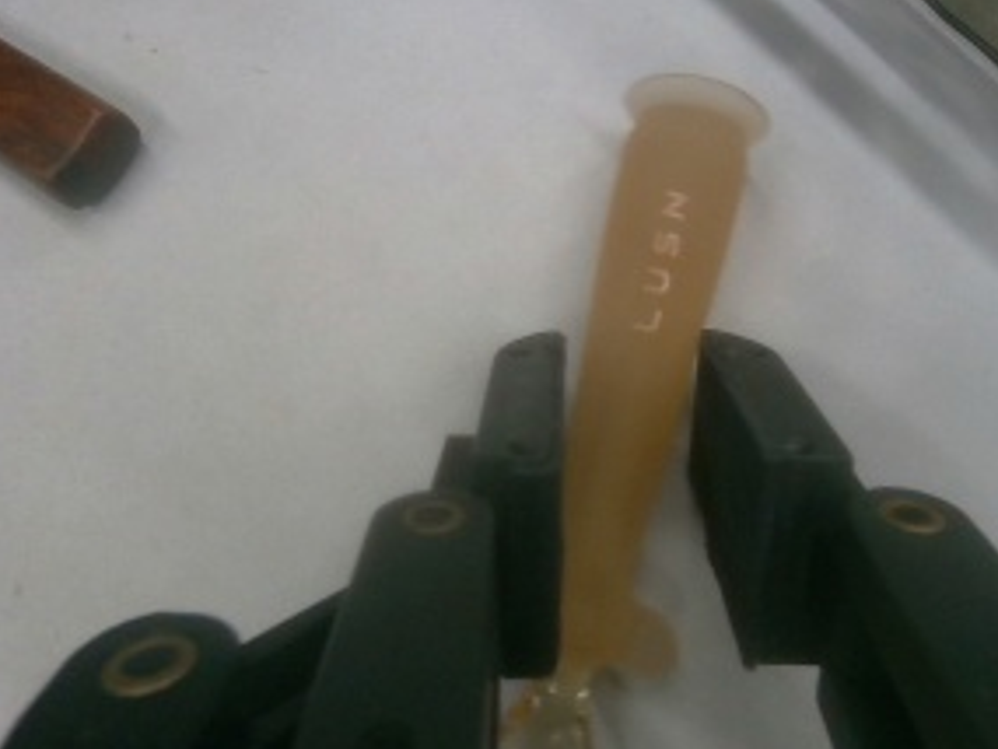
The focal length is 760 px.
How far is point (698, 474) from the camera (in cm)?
9.0
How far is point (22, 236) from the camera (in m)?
0.12
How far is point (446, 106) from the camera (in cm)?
12.3
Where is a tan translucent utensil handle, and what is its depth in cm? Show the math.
Position in the image: (702, 124)
Endpoints: (582, 369), (689, 388)
Span in pixels = sqrt((689 - 582)^2 + (388 - 369)^2) = 109 px
Physical span ≈ 1.3 cm
Distance = focal length * physical span / span in pixels = 760 * 1.3 / 109 = 9.1 cm
